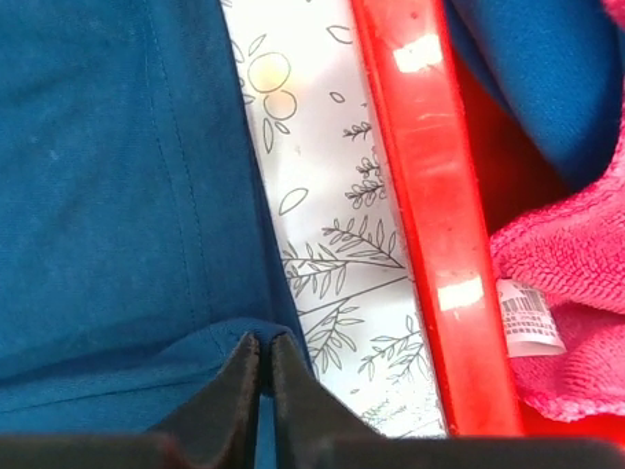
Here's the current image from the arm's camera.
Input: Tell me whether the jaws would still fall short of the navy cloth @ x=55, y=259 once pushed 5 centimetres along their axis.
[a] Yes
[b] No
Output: b
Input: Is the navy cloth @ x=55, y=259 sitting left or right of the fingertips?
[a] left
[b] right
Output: a
